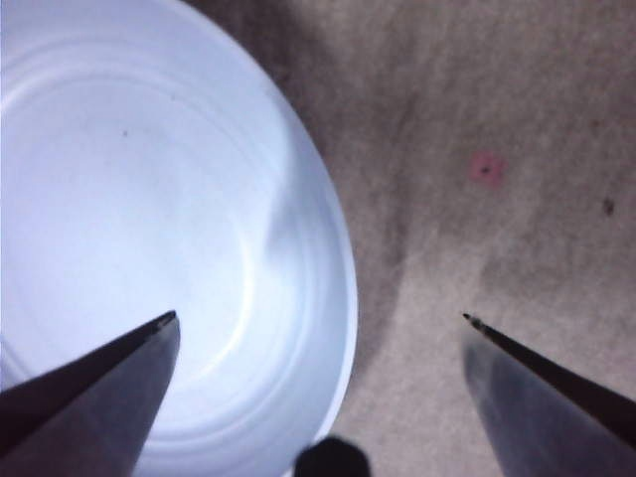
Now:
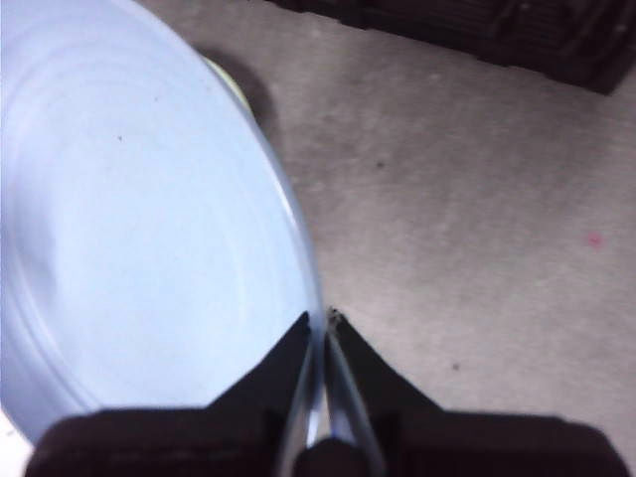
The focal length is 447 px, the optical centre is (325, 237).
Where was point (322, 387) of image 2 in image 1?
on the gripper
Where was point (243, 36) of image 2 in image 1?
out of view
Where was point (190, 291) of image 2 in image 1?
out of view
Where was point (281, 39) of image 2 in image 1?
out of view
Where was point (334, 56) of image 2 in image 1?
out of view
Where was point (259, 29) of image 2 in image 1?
out of view
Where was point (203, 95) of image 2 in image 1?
moved
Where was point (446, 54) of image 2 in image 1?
out of view
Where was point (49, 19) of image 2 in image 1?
out of view
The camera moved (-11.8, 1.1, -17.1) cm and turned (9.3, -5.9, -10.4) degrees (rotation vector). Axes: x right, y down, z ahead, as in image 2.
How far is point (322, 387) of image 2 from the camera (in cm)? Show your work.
In image 1: it moves with the camera, so can't triangulate
Depth by eye: about 12.1 cm
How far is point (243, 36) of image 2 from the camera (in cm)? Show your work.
In image 1: out of view, so can't triangulate
Depth by eye: about 39.8 cm
